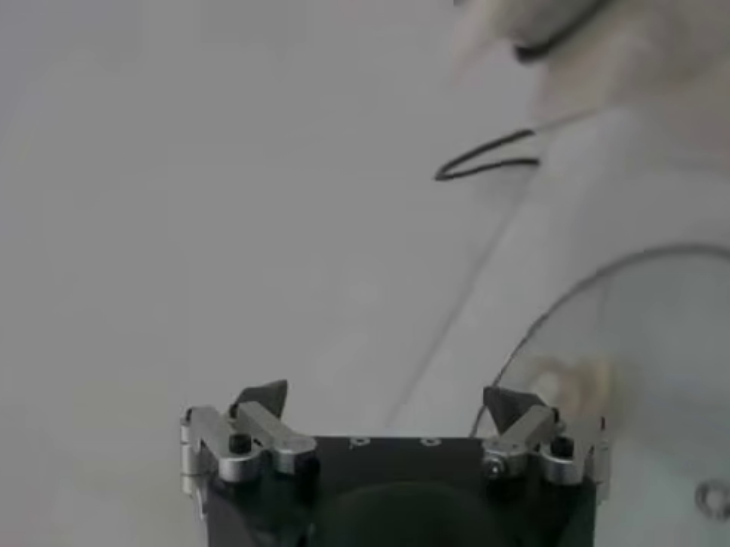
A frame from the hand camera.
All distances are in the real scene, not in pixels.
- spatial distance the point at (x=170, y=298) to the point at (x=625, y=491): 48.4 centimeters
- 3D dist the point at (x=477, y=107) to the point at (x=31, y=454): 66.7 centimeters
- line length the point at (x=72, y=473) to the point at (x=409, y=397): 41.7 centimeters
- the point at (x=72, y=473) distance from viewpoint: 58.0 centimeters
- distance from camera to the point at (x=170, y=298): 56.4 centimeters
